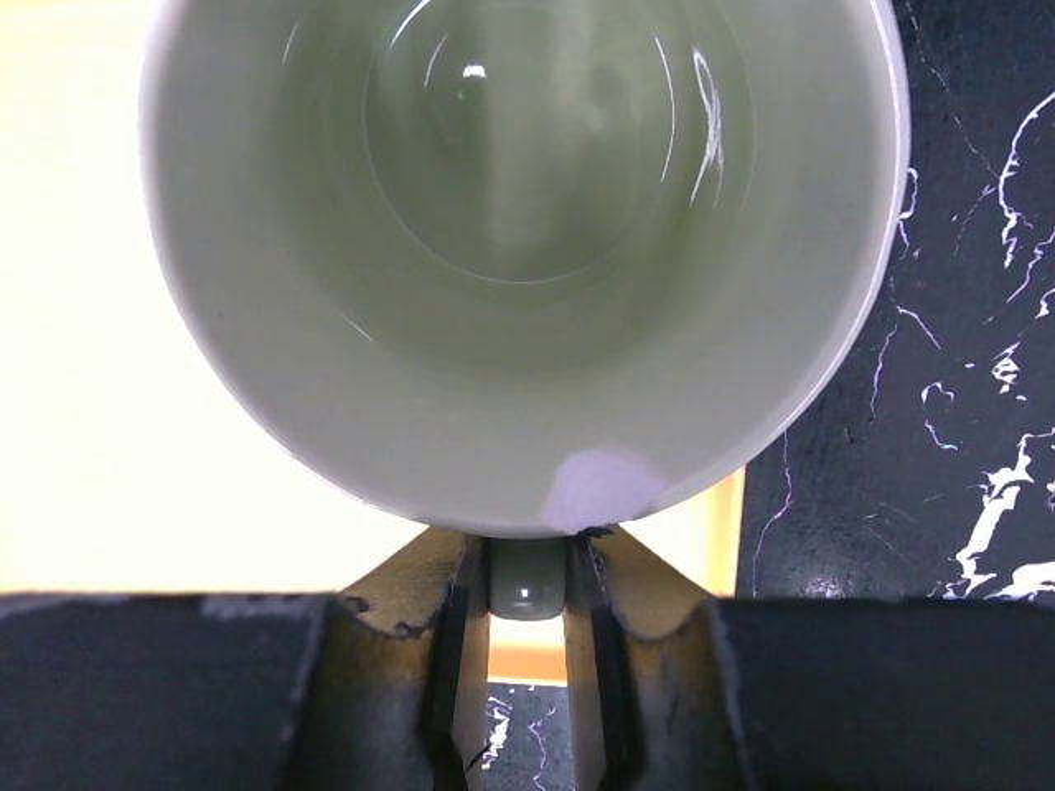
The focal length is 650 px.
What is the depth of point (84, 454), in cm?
21.8
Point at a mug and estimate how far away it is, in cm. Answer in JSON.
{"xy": [525, 262], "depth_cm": 16.0}
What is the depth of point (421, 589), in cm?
8.2
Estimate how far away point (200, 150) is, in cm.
9.0
